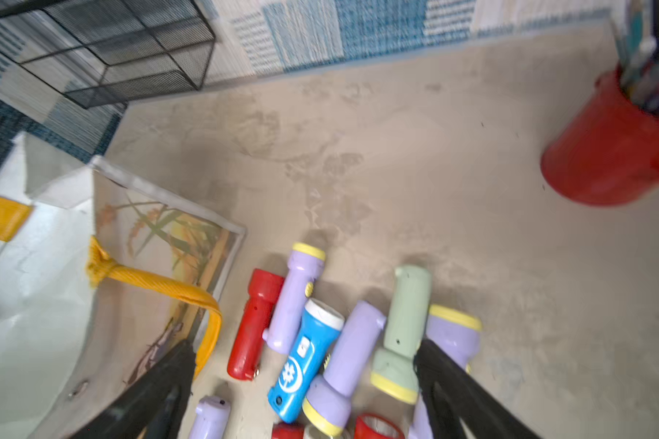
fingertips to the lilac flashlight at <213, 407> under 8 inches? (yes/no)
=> No
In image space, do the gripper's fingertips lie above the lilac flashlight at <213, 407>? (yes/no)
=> Yes
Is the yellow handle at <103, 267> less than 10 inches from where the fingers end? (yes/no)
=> Yes
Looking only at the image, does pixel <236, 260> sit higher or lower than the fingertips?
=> Higher
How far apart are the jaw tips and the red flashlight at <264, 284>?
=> About 8.8 inches
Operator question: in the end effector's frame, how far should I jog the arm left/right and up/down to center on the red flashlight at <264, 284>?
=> Left 2.1 inches / down 4.8 inches
